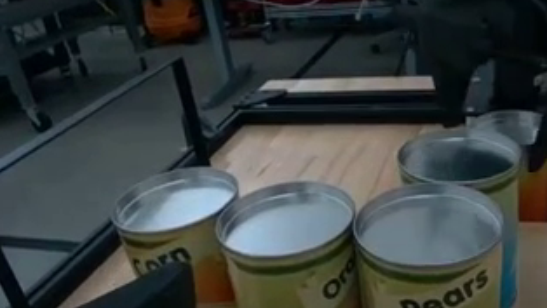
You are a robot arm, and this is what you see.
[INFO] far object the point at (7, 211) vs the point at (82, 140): the point at (82, 140)
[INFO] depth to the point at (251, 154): 2.3 feet
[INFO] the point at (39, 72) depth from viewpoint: 13.8 feet
